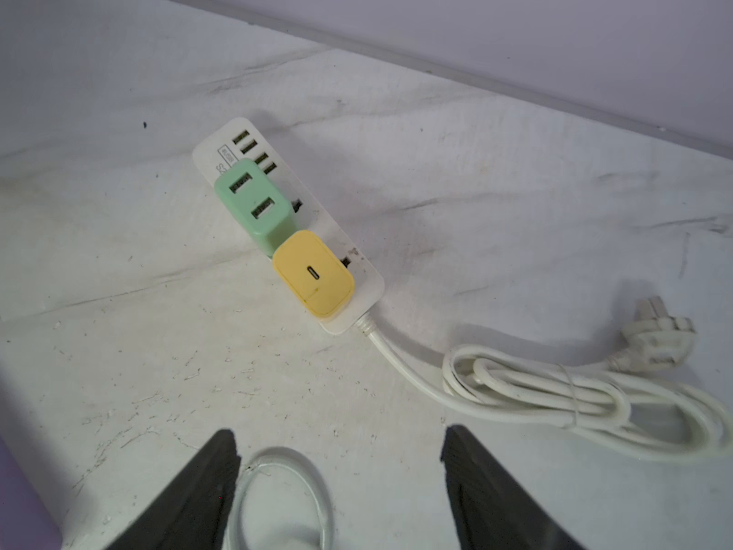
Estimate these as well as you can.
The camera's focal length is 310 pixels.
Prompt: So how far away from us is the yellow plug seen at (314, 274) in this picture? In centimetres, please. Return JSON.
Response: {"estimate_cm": 15.8}

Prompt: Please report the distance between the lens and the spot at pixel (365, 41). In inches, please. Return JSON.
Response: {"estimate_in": 11.3}

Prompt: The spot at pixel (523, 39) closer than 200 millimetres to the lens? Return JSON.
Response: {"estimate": false}

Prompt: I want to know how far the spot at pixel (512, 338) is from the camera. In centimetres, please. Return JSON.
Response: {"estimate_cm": 23.8}

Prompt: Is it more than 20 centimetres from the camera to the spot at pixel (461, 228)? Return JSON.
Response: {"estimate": true}

